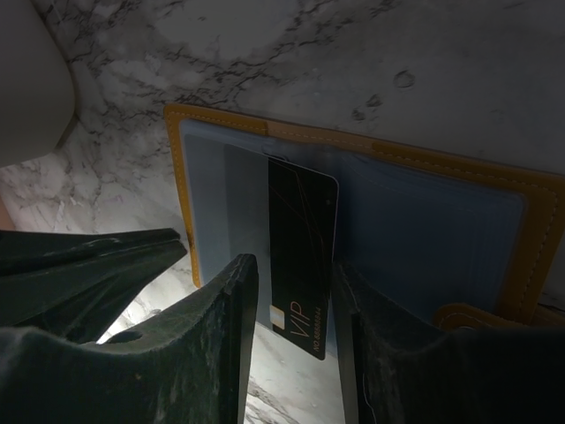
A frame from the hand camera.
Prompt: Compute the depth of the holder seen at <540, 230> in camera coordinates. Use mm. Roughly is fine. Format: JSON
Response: {"answer_mm": 102}

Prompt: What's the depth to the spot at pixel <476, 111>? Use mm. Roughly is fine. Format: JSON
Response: {"answer_mm": 104}

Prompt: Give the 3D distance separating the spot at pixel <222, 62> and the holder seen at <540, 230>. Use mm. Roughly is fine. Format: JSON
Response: {"answer_mm": 127}

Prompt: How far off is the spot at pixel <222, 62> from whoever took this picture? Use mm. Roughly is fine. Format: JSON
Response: {"answer_mm": 154}

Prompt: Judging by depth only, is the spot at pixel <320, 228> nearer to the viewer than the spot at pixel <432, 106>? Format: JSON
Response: {"answer": false}

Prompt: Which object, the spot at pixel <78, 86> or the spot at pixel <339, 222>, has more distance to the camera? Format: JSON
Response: {"answer": "spot at pixel <78, 86>"}

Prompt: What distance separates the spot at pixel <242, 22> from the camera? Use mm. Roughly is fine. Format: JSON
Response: {"answer_mm": 141}

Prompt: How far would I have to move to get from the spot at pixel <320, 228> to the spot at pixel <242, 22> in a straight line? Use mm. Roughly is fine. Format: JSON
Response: {"answer_mm": 81}

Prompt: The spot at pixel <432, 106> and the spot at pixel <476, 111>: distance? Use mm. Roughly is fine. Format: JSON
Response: {"answer_mm": 13}

